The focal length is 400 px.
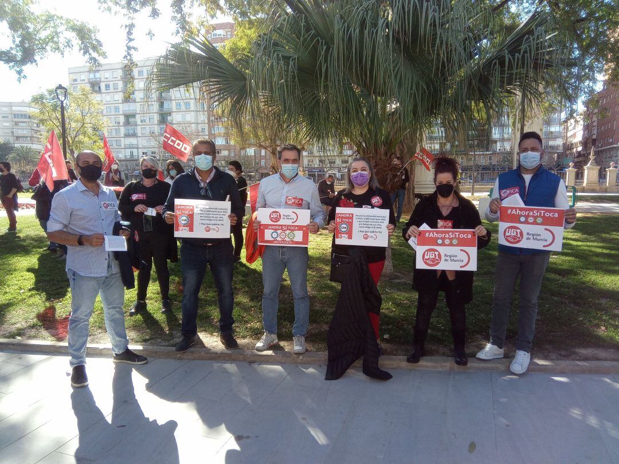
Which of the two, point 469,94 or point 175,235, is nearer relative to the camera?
point 175,235

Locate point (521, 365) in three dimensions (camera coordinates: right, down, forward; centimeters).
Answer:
(191, 120, 362)

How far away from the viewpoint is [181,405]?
10.6 feet

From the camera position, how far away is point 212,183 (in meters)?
4.14

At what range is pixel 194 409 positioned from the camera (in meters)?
3.18

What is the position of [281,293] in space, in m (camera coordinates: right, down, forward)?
(-0.43, 0.95, 6.20)

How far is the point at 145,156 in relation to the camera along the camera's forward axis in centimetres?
507

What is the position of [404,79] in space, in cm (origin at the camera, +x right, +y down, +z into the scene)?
(111, -178, 471)

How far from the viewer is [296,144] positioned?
277 inches

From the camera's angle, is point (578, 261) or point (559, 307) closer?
point (559, 307)

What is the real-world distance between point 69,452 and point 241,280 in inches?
166

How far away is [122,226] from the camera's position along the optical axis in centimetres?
372

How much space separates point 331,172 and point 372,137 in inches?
360

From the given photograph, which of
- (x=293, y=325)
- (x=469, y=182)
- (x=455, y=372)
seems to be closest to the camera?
(x=455, y=372)

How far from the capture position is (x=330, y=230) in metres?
4.27

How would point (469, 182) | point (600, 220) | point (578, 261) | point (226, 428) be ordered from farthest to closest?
point (469, 182), point (600, 220), point (578, 261), point (226, 428)

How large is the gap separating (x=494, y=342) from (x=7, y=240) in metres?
12.0

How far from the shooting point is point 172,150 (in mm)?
8391

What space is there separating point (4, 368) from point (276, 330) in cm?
266

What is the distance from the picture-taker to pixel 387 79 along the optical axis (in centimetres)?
474

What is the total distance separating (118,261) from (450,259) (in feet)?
10.0

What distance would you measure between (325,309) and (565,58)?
410 centimetres

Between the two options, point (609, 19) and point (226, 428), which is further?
point (609, 19)
